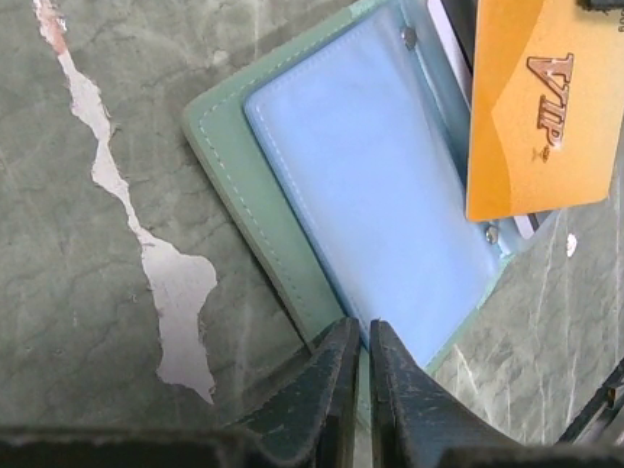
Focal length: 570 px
Q1. What distance is there between the surface at (109,309) and the surface at (569,94)?
A1. 0.140 metres.

Q2. For this photo, is the surface at (569,94) or the surface at (175,134) closer to the camera?
A2. The surface at (175,134).

Q3. Now find how far the surface at (175,134) is from the surface at (242,303).
A3. 0.041 metres.

